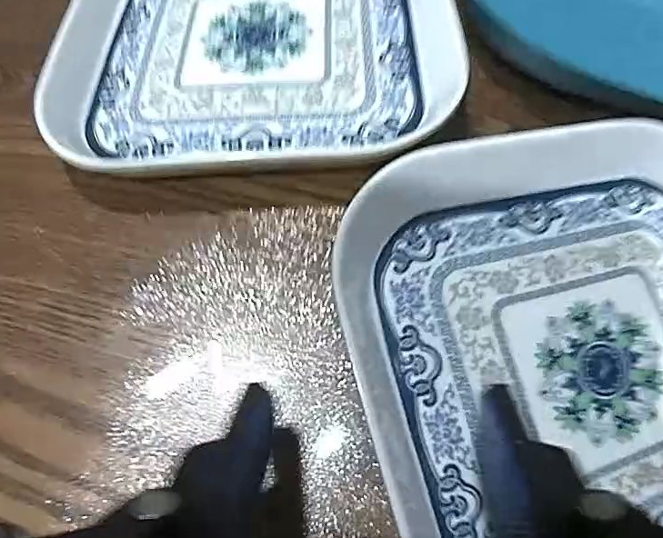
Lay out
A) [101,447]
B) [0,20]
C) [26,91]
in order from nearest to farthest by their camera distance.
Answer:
1. [101,447]
2. [26,91]
3. [0,20]

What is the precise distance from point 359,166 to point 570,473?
12.2 cm

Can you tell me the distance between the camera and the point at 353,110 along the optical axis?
187 millimetres

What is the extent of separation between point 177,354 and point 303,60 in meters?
0.12

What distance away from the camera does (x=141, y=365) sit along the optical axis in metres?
0.15

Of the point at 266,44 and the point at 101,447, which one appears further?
the point at 266,44

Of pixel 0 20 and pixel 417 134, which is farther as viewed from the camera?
pixel 0 20

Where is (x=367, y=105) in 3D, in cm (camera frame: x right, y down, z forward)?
(1.2, -5.7, 18.8)

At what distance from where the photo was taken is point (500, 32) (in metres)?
0.18

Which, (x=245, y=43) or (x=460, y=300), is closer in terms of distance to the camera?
(x=460, y=300)

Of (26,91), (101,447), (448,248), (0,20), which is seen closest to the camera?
(101,447)

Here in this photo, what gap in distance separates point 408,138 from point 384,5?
83 millimetres

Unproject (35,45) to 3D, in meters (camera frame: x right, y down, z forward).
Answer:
(-0.135, -0.098, 0.211)

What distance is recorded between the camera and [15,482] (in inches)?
5.38

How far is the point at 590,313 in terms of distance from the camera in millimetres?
157

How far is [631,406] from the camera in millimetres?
145

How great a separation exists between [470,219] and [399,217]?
0.077 feet

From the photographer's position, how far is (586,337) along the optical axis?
0.15 metres

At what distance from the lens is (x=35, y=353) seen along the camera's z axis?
15.4 centimetres

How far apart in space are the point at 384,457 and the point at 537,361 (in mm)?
55

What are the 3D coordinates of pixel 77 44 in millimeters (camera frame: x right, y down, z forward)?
(-101, -86, 190)

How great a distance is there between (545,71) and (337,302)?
0.11 metres

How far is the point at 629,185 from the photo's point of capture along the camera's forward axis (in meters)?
0.18
